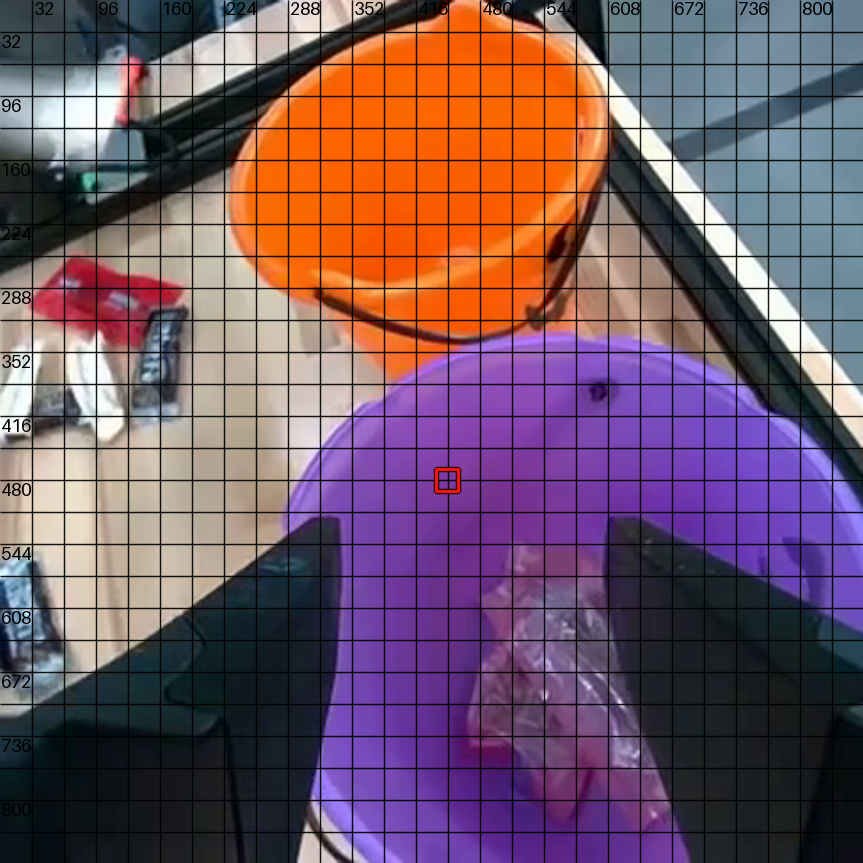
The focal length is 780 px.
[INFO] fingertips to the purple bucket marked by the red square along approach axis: 190 mm
